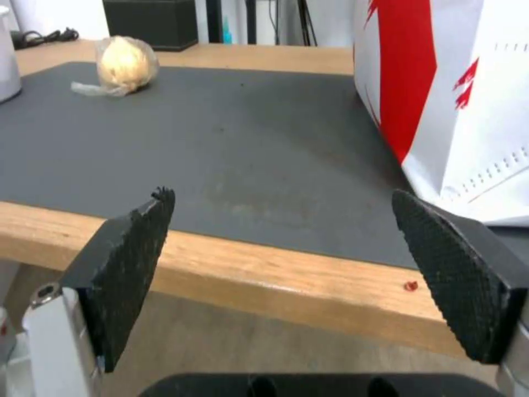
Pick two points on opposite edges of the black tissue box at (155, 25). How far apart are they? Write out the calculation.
Physical span ≈ 22.8 cm
Opposite edges: (108, 25), (196, 25)
Apparent span = 196 - 108 = 88 px
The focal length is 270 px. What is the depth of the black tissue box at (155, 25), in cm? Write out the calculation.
Distance = focal length · physical span / apparent span = 270 · 22.8 / 88 = 70.0 cm
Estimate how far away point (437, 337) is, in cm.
16.7
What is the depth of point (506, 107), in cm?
18.0
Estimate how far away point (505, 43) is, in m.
0.17
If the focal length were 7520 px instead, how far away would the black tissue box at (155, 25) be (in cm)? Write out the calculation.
Distance = focal length · physical span / apparent span = 7520 · 22.8 / 88 = 1948.4 cm
